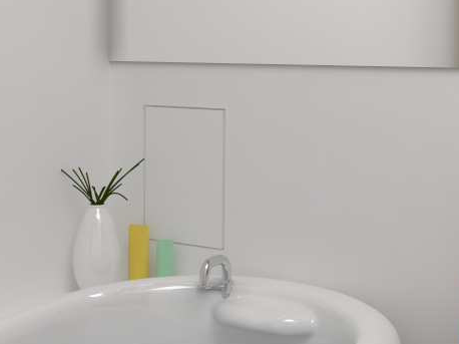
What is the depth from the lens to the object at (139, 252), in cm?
218.2
